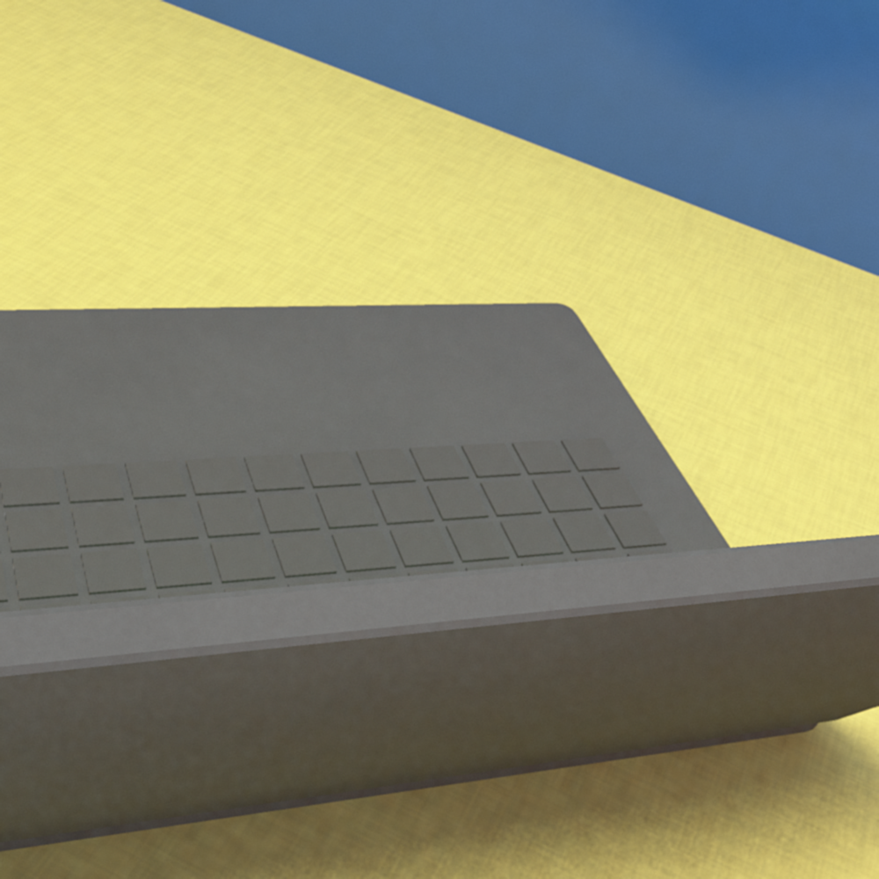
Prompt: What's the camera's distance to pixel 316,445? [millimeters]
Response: 481

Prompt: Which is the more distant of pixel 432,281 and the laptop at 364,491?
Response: pixel 432,281

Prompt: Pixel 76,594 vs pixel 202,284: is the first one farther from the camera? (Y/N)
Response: N

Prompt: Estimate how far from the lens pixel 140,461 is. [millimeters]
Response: 457

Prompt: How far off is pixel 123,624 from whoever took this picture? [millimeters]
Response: 183

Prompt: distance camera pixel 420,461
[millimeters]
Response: 485

